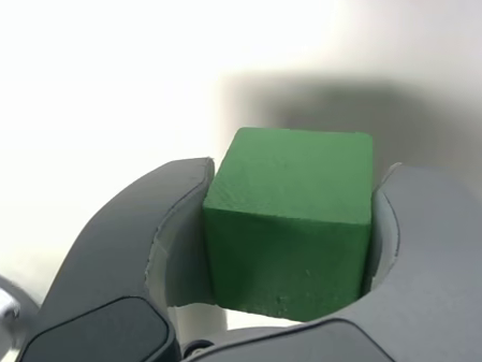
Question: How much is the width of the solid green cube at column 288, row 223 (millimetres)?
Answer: Approximately 39 millimetres.

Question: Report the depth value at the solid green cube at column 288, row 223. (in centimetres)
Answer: Approximately 9.6 centimetres.

